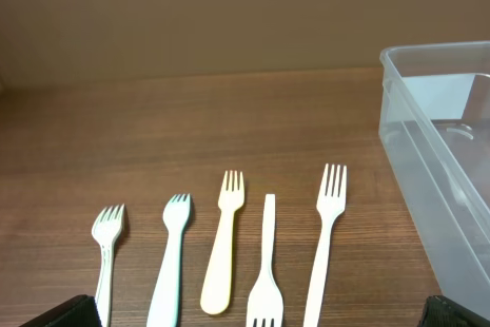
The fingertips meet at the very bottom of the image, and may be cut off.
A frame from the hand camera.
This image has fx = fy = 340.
**Relative to my gripper, is the white fork at x=331, y=202 on the left or the right?**
right

**Find the distance between the white fork at x=331, y=202 and the camera. Answer in m. A rough figure will do.**
0.34 meters

